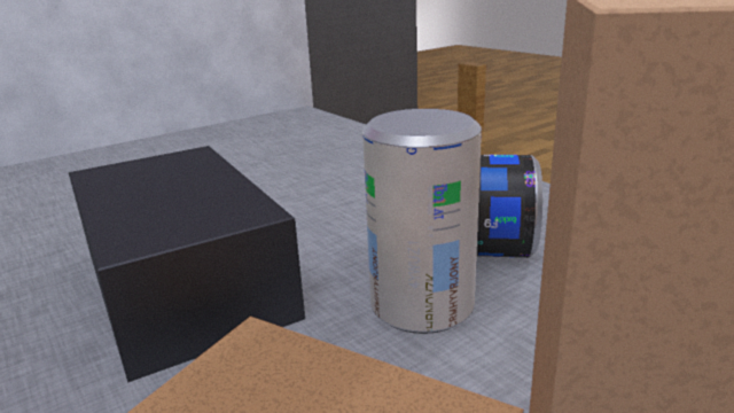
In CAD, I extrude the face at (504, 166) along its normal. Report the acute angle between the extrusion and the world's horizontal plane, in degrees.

71

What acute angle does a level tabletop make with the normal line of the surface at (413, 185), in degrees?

0

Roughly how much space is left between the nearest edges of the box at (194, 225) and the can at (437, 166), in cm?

4.2

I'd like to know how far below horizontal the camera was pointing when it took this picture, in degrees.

23

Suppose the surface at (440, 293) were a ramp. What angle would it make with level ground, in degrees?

90

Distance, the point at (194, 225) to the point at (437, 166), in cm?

14.2

